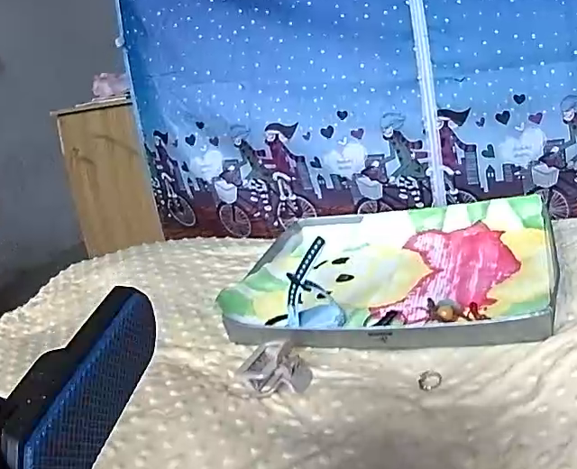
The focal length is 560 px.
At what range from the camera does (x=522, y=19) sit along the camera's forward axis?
0.970 metres

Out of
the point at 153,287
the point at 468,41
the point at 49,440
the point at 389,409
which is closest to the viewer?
the point at 49,440

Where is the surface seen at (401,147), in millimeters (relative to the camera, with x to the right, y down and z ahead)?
(240, -184, 1149)

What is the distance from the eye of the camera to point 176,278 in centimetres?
76.7

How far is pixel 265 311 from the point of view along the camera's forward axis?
0.647m

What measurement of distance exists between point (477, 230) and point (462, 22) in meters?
0.549

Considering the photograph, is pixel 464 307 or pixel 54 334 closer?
pixel 464 307

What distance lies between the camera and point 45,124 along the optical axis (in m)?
2.571

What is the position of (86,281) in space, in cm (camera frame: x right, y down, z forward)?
(-31.1, 8.1, 81.3)

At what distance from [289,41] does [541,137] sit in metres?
0.587

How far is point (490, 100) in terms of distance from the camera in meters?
1.045

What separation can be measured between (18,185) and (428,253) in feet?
7.556

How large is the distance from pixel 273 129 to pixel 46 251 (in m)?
1.834

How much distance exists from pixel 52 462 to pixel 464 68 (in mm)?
1111

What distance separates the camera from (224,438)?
446 mm

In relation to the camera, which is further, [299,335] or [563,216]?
[563,216]

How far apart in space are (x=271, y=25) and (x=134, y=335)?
118.5cm

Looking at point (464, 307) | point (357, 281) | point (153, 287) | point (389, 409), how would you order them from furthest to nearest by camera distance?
point (153, 287), point (357, 281), point (464, 307), point (389, 409)

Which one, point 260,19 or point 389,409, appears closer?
point 389,409

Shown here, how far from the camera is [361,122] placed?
117.0 cm

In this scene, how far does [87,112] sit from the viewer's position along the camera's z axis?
1.727m

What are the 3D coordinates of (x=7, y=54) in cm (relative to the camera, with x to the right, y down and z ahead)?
(-138.6, -78.2, 232.7)

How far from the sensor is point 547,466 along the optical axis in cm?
34.6
